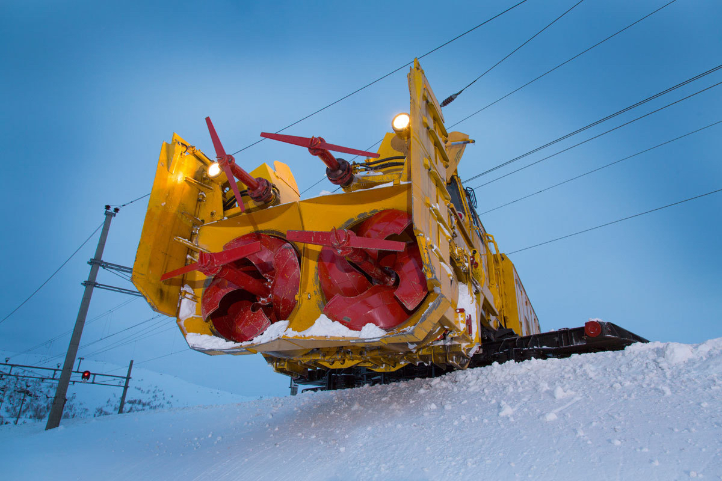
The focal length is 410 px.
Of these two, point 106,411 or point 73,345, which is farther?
point 106,411

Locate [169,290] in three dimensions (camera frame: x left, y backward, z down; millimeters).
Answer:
(2238, -4816, 580)

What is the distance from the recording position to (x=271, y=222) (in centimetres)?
469

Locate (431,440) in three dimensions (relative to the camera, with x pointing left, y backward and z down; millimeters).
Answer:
(-637, -3719, 1804)

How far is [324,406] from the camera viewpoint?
5.94 metres

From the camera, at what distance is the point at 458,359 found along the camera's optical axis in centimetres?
482

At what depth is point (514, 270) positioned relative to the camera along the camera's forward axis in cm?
791

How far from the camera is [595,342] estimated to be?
5.48 metres

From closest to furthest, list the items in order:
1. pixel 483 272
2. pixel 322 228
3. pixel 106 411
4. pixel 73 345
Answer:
pixel 322 228, pixel 483 272, pixel 73 345, pixel 106 411

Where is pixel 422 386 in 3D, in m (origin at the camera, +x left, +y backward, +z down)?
(-0.84, -5.62, 2.00)

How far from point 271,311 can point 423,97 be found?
118 inches

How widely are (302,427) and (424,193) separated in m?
3.35

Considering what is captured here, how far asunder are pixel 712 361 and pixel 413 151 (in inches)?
143

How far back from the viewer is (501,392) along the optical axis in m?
4.66

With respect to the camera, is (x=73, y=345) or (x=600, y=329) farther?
(x=73, y=345)

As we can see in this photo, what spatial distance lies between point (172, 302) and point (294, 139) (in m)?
2.43

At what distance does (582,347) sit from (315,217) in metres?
4.12

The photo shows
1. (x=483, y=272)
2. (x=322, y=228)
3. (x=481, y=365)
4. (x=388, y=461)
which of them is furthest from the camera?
(x=481, y=365)

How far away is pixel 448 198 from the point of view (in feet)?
14.2

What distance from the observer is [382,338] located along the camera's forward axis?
347 cm

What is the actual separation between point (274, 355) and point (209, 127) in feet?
8.61

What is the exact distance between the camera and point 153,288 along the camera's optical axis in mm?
4586

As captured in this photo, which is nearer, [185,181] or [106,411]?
[185,181]
